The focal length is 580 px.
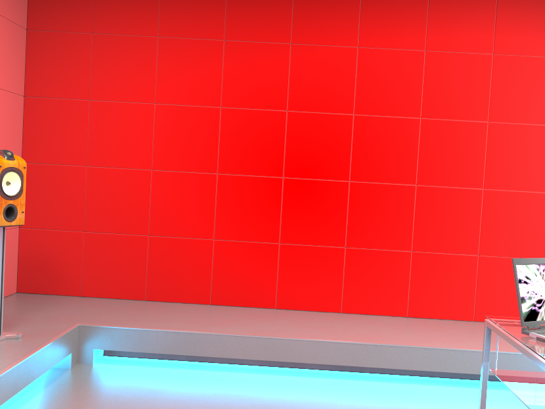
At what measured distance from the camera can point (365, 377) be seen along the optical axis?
3725 millimetres

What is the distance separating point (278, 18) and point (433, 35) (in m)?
1.16

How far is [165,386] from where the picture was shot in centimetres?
338

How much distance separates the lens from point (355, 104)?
434 cm

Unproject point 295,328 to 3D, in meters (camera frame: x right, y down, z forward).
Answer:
(0.15, 0.83, 3.88)

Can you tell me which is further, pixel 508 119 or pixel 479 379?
pixel 508 119

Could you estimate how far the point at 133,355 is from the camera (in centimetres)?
388

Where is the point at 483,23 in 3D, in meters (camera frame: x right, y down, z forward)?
(1.56, -1.34, 4.27)

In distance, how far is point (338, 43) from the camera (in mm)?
4331

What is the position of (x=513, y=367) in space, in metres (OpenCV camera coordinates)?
(1.49, 1.01, 3.57)

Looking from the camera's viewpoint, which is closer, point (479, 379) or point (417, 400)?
point (417, 400)

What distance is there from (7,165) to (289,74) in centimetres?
210

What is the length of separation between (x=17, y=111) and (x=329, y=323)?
9.08 ft

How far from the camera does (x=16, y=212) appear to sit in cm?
327

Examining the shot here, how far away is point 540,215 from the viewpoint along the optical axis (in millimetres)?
4308

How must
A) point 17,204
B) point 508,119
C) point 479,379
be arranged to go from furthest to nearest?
point 508,119
point 479,379
point 17,204

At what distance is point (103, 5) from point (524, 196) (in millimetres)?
3464

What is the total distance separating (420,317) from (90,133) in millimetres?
2856

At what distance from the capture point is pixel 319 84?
4.35 metres

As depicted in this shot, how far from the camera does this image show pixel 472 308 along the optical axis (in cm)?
436

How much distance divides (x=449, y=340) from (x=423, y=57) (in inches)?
80.7

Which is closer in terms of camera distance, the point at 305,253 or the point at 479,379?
the point at 479,379

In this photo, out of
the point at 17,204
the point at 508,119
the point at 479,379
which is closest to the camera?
the point at 17,204
